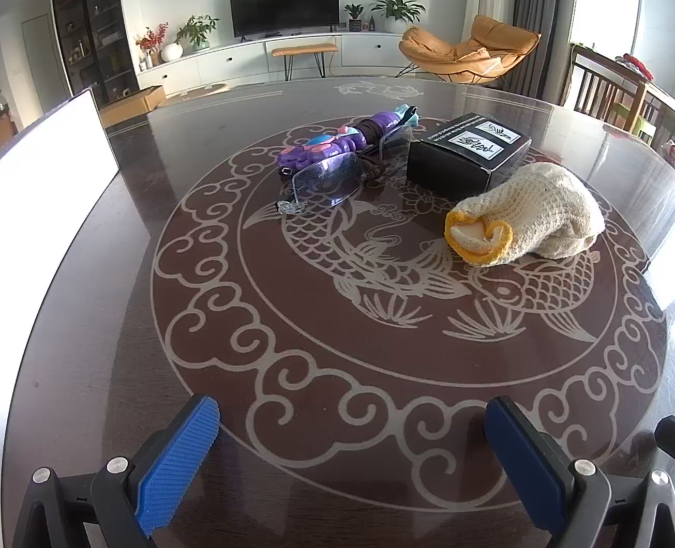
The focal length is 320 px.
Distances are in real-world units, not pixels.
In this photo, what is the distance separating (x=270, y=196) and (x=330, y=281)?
87 millimetres

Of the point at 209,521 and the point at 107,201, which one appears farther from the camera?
the point at 107,201

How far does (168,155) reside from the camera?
277 mm

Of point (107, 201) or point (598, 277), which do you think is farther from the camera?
point (107, 201)

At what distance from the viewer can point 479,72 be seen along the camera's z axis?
1434 mm

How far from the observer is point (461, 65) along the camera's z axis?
4.675ft

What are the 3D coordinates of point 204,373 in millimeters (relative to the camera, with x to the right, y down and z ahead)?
(-58, 41, 124)

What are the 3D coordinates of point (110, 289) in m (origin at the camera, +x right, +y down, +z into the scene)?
(-0.138, 0.006, 0.160)

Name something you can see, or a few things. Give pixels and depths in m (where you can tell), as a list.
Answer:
- orange lounge chair [466, 52]
- yellow cuff [501, 246]: 0.137 m
- bright white panel [21, 197]
- purple toy [342, 143]: 0.199 m
- dark round table [305, 466]: 0.099 m

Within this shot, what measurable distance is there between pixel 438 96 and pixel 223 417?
0.438 meters

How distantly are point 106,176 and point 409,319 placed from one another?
12.21 inches

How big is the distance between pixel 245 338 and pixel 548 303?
15.4cm

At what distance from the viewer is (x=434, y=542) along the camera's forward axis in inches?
3.04

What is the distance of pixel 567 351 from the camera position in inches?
4.88

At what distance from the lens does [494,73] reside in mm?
1509

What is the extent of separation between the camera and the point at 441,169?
0.627 feet

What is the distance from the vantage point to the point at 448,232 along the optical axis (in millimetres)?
165
